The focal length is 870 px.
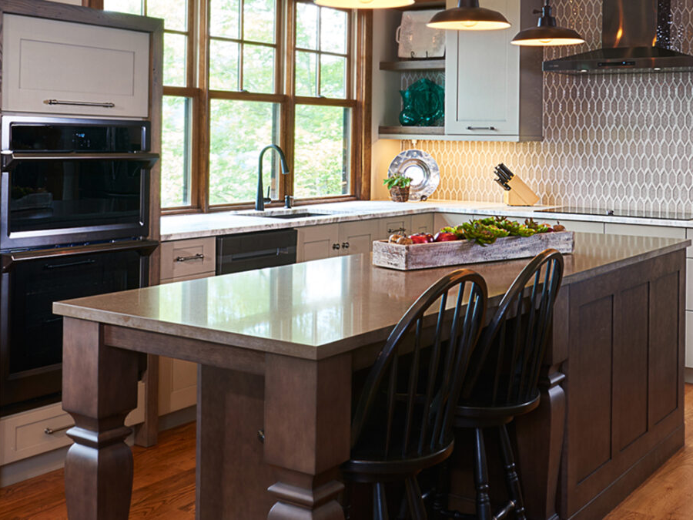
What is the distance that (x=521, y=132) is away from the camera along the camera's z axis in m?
5.75

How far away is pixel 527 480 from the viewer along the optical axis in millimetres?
2758

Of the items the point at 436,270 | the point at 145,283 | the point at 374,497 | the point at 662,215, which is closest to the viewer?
the point at 374,497

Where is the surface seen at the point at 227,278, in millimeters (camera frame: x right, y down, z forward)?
(-374, 58, 2734)

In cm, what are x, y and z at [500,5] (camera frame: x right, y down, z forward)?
(101, -168, 573)

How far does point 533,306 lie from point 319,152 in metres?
3.63

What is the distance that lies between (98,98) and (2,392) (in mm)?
1203

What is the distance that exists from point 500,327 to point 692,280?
305 centimetres

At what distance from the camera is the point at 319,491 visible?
5.90 ft

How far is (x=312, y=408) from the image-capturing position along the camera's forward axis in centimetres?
176

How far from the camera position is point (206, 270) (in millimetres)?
4086

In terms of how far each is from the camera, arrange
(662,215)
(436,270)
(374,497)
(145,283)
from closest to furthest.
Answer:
1. (374,497)
2. (436,270)
3. (145,283)
4. (662,215)

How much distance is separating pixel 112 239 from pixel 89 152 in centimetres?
38

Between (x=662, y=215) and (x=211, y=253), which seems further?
(x=662, y=215)

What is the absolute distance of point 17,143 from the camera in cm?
321

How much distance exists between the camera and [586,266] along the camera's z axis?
2971 millimetres

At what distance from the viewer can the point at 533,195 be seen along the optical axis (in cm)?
600

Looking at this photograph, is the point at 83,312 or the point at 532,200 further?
the point at 532,200

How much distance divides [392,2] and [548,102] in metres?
3.45

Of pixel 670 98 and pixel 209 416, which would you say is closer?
pixel 209 416

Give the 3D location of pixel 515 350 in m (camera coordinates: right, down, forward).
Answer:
(0.47, 0.25, 2.43)

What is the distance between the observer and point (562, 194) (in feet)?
19.8

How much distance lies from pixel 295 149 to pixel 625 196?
222 centimetres
